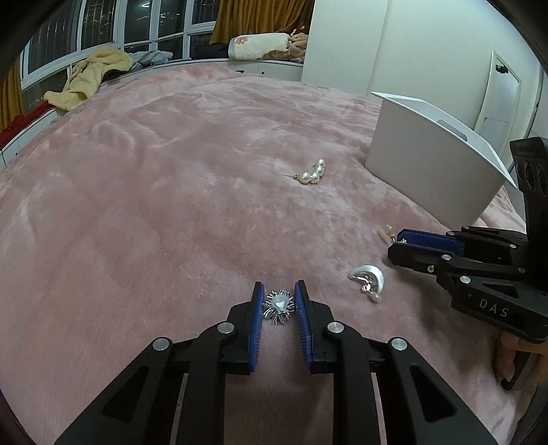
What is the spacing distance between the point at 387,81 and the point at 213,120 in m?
1.22

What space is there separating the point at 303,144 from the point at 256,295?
0.20 m

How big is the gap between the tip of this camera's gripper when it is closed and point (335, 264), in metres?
0.04

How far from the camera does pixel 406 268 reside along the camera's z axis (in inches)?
5.63

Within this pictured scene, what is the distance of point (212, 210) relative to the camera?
150 mm

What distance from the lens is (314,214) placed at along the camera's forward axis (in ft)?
0.55

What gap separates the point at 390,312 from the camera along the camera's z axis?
11.9 centimetres

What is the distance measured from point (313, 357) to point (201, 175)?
16.4 centimetres

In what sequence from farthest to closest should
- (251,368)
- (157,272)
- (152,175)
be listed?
1. (152,175)
2. (157,272)
3. (251,368)

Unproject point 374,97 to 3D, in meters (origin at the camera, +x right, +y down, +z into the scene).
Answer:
(0.595, -0.833, 0.963)

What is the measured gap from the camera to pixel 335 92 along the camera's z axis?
510 millimetres

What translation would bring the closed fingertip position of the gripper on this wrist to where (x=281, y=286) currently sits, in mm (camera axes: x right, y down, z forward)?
(3, -4, -7)

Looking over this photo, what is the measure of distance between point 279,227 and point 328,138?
0.617ft

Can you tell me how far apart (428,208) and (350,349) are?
0.676 feet

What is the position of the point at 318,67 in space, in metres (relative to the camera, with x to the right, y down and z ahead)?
(0.235, -0.931, 0.876)

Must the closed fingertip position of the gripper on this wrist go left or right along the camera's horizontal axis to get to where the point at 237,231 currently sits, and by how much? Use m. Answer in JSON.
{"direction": "left", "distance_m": 0.026}

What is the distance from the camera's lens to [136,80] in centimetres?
32.0

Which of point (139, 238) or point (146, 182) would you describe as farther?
point (146, 182)

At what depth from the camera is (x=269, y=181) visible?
18.2 centimetres

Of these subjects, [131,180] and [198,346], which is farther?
[131,180]

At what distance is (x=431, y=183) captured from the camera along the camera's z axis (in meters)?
0.17

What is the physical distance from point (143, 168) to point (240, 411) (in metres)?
0.21

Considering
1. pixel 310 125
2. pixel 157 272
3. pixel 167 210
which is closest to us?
pixel 157 272

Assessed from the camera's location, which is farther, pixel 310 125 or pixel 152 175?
pixel 310 125

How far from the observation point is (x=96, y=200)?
0.13 m

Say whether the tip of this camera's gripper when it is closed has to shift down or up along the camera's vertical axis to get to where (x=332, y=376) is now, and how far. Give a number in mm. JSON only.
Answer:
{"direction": "down", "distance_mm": 42}

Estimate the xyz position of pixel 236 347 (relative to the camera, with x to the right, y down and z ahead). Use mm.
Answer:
(-15, 43, 72)
